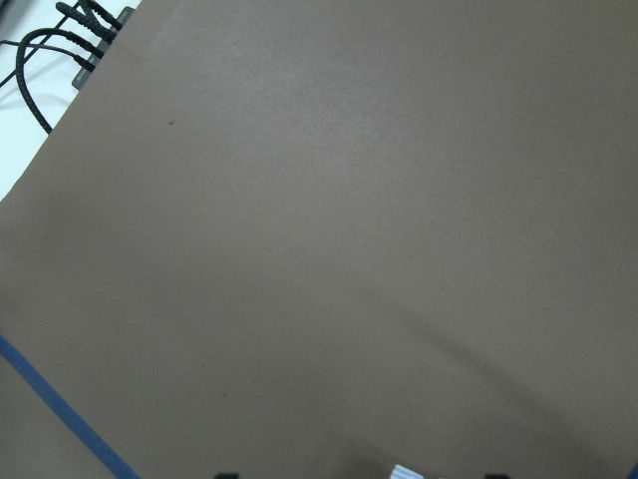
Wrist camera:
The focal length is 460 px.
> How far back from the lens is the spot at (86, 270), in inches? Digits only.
11.8
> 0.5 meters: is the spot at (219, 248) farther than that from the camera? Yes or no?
No
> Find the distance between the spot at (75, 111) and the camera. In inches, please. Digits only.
12.9
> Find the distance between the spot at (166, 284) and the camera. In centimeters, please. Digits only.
28.3
